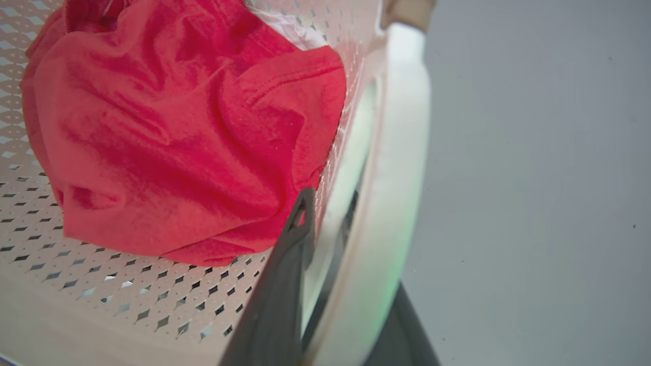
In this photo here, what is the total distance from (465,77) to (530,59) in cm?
10.0

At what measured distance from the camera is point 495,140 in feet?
1.186

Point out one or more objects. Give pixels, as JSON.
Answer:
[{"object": "crumpled red garment", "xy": [177, 143]}, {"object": "wall", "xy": [101, 285]}]

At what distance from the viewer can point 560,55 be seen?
0.353 m

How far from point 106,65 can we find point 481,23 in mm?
454

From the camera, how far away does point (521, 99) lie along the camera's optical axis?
0.360 meters

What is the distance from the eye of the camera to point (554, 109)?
359 millimetres

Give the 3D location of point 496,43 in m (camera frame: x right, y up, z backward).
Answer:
(0.250, 0.199, -0.356)

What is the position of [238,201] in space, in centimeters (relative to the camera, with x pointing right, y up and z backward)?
(-6.6, -1.6, -19.5)

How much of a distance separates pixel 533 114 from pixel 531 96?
26 mm

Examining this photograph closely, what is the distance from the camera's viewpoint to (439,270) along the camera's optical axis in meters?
0.261

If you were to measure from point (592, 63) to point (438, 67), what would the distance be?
0.772 ft

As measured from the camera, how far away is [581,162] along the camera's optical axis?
14.05 inches

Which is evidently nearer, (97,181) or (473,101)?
(97,181)

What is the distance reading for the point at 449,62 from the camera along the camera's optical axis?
360 mm

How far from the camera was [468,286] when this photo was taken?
0.260 metres
